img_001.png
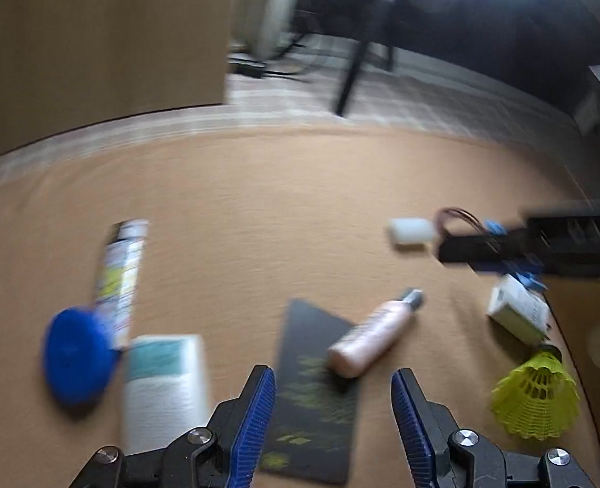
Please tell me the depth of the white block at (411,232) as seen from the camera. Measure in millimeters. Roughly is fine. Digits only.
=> 230
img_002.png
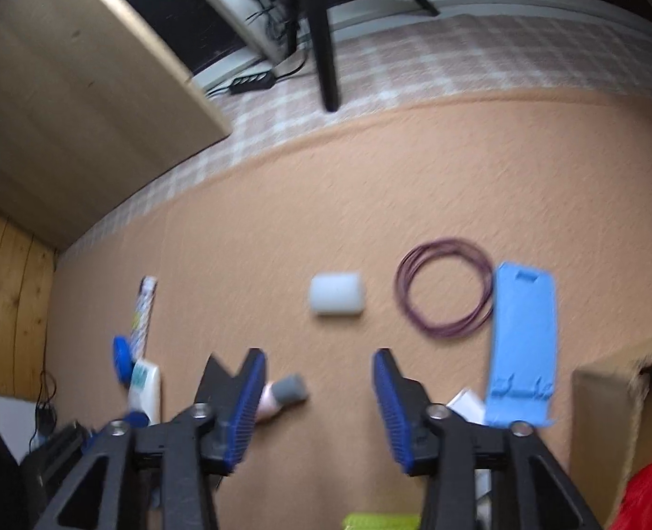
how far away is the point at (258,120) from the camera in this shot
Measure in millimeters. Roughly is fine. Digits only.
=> 254
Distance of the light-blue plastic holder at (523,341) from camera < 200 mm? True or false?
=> true
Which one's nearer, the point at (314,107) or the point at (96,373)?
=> point at (314,107)
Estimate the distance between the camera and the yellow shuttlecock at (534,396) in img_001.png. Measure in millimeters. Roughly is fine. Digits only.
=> 170
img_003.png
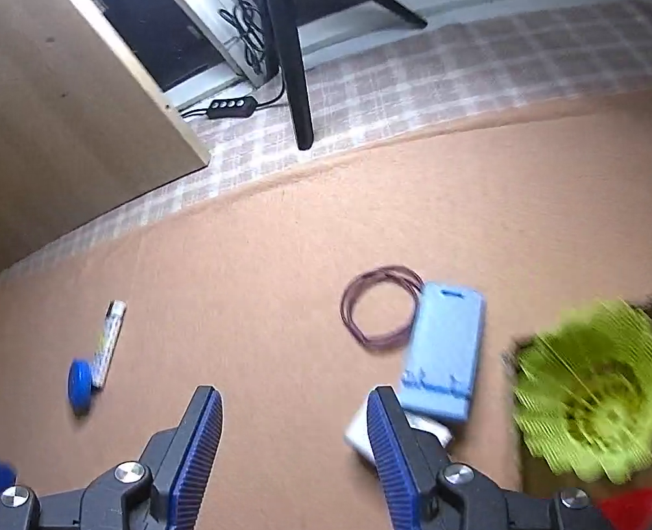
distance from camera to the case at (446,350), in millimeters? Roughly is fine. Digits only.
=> 202
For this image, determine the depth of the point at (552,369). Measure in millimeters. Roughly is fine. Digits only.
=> 136
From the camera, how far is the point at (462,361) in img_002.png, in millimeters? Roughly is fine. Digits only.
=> 128
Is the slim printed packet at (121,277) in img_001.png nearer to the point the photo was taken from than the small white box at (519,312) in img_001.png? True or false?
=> true
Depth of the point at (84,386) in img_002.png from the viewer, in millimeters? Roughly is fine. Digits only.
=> 285
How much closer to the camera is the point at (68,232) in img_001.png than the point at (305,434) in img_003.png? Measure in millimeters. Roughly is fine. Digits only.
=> 42
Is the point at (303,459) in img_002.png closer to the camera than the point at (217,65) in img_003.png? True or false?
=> true
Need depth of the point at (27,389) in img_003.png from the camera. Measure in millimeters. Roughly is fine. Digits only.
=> 375
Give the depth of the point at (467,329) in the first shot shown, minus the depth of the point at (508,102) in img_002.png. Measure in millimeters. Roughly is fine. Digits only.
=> 48
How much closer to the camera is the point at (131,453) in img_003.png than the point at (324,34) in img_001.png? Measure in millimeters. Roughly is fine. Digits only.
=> 125
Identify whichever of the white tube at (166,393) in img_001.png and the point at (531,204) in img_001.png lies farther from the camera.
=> point at (531,204) in img_001.png
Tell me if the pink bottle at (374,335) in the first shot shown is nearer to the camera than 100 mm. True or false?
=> false
